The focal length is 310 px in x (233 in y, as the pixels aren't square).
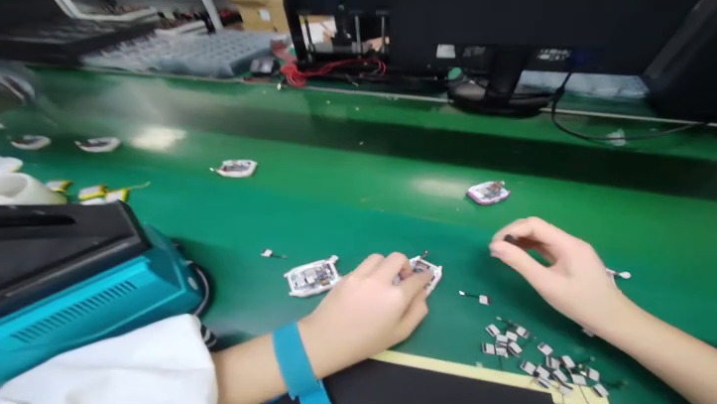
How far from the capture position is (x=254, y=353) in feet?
0.752

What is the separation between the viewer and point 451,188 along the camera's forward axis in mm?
422

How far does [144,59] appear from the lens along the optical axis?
787 mm

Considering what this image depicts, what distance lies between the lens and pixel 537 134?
1.725 ft

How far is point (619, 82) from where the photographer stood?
568 millimetres

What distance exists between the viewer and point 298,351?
0.229m

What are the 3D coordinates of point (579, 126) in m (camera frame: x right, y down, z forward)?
(0.387, -0.176, 0.509)

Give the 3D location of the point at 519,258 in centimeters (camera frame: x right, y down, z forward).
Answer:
(12.3, 5.6, 23.4)

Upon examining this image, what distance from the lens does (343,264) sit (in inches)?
12.86

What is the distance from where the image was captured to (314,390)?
22.9 cm

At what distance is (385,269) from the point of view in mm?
266

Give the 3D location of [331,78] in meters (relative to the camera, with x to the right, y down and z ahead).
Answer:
(-0.058, -0.361, 0.649)
